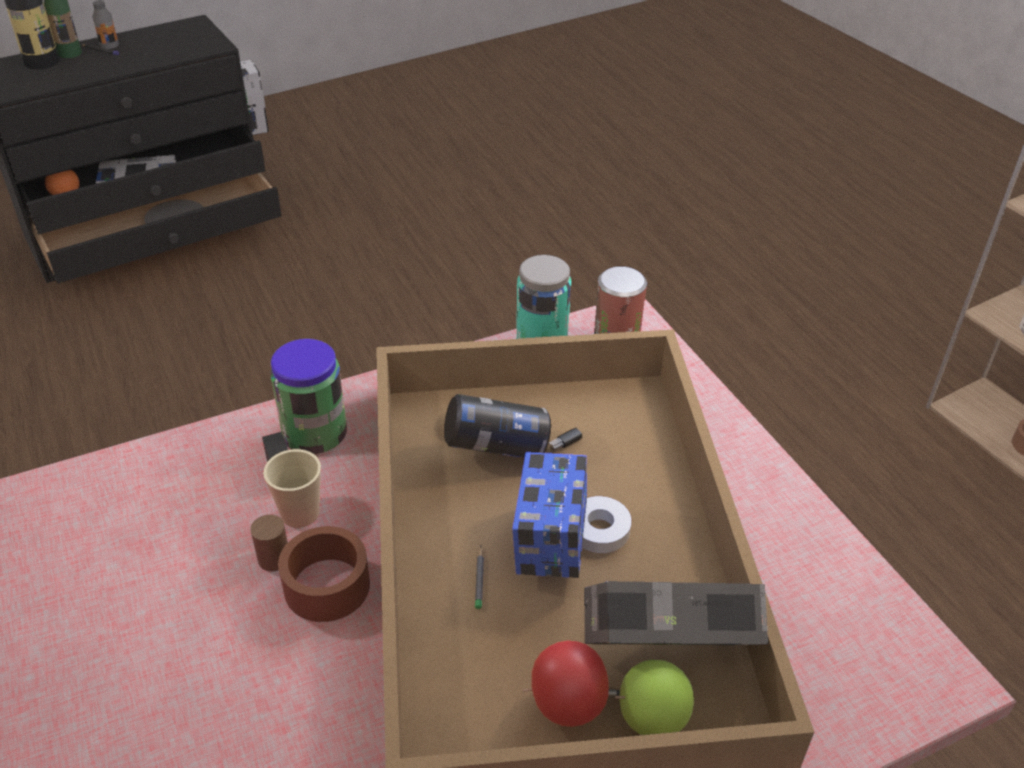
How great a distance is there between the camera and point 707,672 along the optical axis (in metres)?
1.12

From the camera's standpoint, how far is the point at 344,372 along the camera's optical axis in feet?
8.83

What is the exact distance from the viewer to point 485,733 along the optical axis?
3.506 feet

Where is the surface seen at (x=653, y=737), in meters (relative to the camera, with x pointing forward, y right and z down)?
(0.989, 0.132, 0.329)

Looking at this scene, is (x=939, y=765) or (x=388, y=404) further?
(x=939, y=765)

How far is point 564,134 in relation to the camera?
11.842 feet

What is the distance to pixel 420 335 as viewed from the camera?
9.200ft

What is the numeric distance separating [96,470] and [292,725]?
0.46 meters

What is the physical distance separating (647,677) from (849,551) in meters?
0.35

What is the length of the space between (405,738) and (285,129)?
290.4cm

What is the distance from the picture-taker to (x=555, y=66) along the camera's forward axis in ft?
13.10

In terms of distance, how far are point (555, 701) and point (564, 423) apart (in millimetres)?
454

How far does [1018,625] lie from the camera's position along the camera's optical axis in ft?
7.03

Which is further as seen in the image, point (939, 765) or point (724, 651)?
point (939, 765)

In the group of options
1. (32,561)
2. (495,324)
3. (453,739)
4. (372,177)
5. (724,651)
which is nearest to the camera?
(453,739)

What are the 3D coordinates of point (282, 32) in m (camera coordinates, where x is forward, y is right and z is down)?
(3.688, -0.797, -1.221)

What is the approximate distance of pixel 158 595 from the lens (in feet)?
3.92
